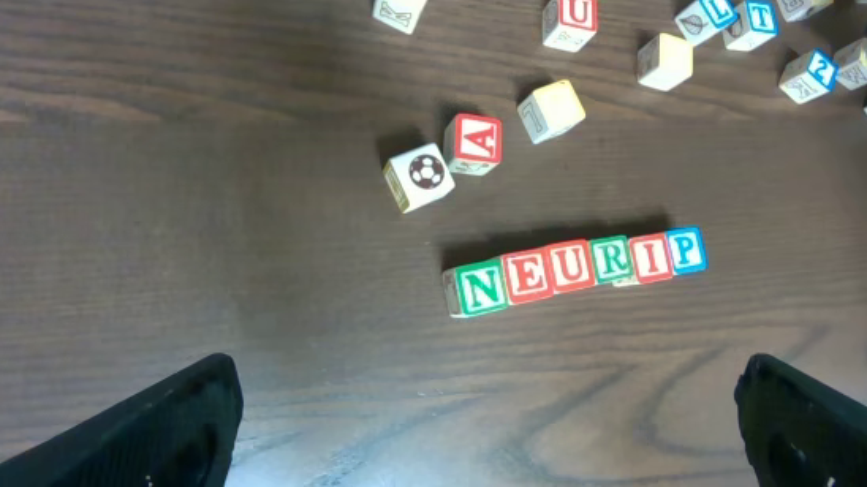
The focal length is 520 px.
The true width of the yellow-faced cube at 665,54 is 0.040 m.
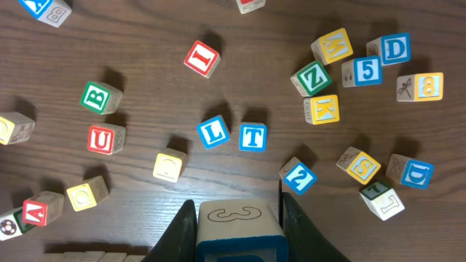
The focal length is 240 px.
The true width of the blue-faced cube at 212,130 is 0.032 m.
